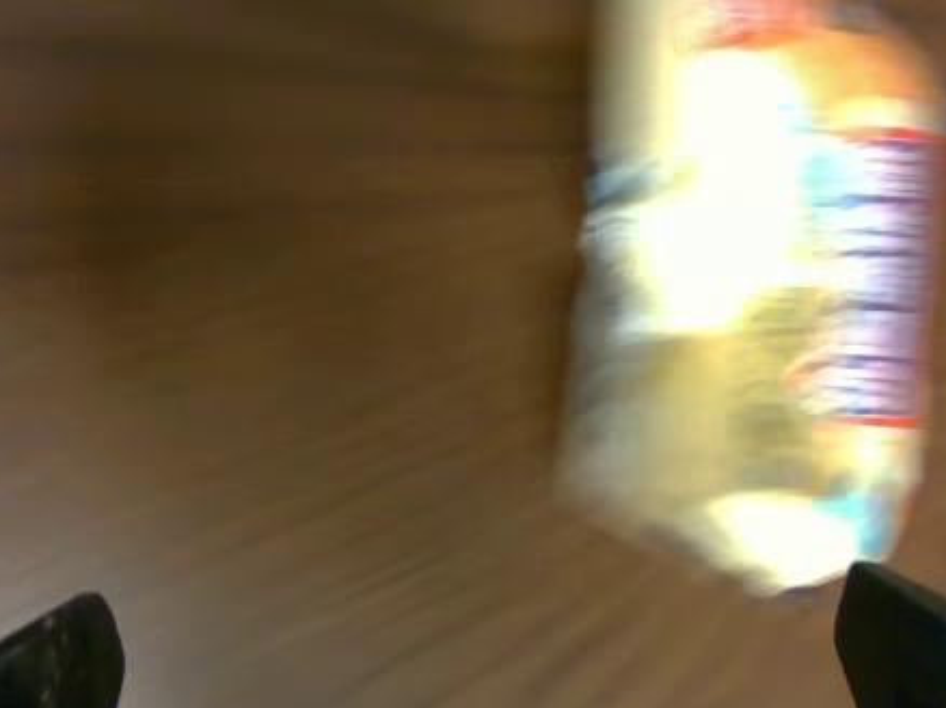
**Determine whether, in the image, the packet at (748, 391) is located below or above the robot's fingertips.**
In the image, the packet at (748, 391) is above the robot's fingertips.

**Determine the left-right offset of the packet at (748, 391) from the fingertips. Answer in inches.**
Relative to the jaws, the side-to-side position of the packet at (748, 391) is 3.2 in right.

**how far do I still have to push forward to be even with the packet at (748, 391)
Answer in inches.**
Measured along the approach axis, the fingertips are short of the packet at (748, 391) by 4.2 in.

